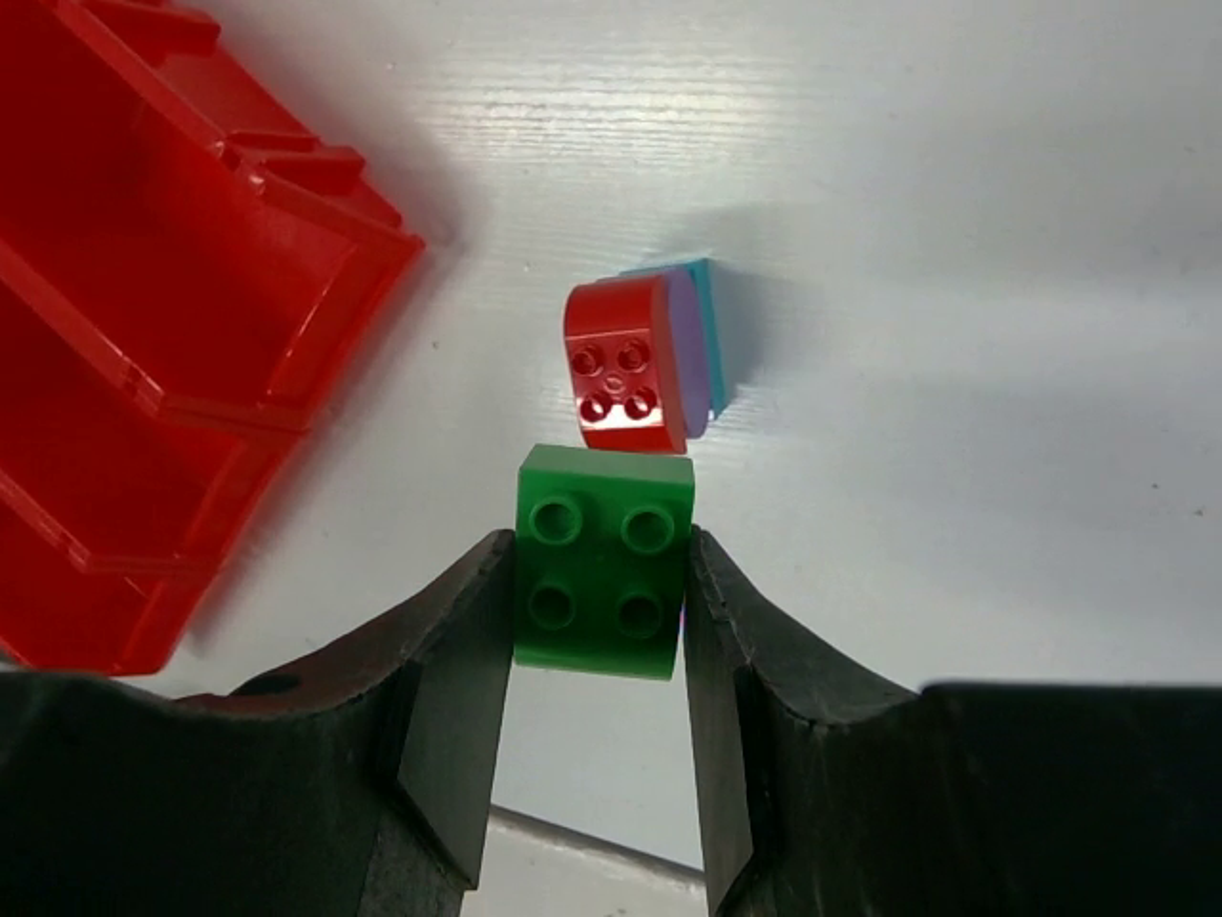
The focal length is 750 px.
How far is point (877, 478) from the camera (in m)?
0.31
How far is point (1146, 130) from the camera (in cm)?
23.8
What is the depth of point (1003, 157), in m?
0.25
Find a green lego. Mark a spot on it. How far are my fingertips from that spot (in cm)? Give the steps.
Where the fingertips would meet: at (598, 547), depth ≈ 14.9 cm
Green lego: at (604, 516), depth ≈ 14.1 cm
Forward = object depth − fingertip depth = 14.1 − 14.9 = -0.8 cm
Right of the fingertips ≈ 0.1 cm
Down from the fingertips ≈ -0.7 cm
Distance = √(forward² + right² + down²) = √((-0.8)² + 0.1² + (-0.7)²) = 1.1 cm
